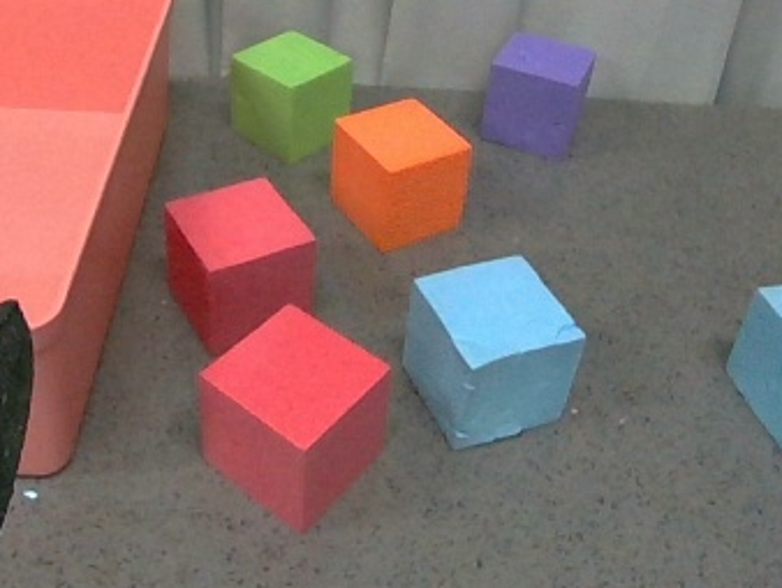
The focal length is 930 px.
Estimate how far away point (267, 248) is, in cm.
46.0
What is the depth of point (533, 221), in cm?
59.2
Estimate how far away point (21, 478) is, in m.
0.410
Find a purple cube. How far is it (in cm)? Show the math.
Position in the image: (540, 75)
Opposite edges: (520, 150), (550, 38)
Span in the image = √((550 − 520)² + (150 − 38)²) = 116 px
Actual span ≈ 8.3 cm
Distance from the camera = focal length × actual span ÷ span in the image = 930 × 8.3 ÷ 116 = 66.5 cm
